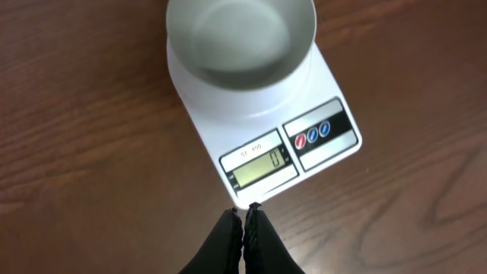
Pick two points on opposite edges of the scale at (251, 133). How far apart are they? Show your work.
Real size: about 15.1 cm
Edges: (197, 130), (326, 65)
Apparent size = sqrt((326 - 197)^2 + (130 - 65)^2) = 144 px
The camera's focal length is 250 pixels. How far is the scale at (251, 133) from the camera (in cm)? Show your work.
Depth = focal length * real size / apparent size = 250 * 15.1 / 144 = 26.2 cm
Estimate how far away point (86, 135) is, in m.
0.27
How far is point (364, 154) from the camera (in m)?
0.28
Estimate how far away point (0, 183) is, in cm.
25.9
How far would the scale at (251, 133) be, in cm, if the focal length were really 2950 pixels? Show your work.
Depth = focal length * real size / apparent size = 2950 * 15.1 / 144 = 309.3 cm
